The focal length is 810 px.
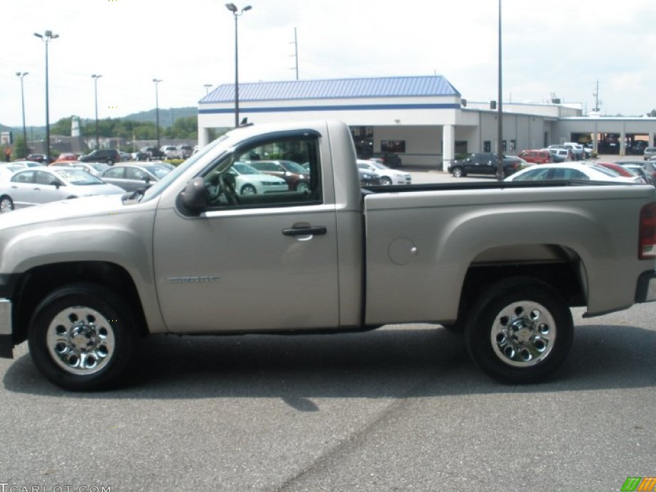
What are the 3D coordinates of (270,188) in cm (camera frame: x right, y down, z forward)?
(-45, -45, 628)

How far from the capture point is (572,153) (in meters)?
68.5

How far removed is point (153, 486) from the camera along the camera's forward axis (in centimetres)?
456

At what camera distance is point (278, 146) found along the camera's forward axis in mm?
6376

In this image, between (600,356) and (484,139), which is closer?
(600,356)

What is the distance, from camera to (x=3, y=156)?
7426 centimetres

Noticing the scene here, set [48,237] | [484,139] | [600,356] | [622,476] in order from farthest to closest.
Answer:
[484,139] > [600,356] > [48,237] > [622,476]

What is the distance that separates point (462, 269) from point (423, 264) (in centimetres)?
31

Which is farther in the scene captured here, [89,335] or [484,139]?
[484,139]

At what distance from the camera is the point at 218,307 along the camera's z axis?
6.19m

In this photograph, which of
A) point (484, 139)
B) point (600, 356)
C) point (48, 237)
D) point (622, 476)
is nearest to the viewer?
point (622, 476)

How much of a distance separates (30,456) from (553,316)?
3918 mm

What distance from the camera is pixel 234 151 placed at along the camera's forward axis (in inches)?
249

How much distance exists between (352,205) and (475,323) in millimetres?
1350

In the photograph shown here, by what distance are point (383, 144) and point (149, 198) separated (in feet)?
205

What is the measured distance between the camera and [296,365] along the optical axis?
706 cm

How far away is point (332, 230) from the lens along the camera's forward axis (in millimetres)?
6120

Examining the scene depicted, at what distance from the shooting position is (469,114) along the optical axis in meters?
63.5

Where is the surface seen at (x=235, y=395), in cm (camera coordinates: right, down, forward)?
(-71, 115, 623)

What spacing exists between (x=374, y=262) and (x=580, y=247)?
5.33ft

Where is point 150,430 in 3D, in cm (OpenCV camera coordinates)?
(-120, 125, 547)

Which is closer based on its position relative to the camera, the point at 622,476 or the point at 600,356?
the point at 622,476

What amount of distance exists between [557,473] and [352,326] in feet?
6.95
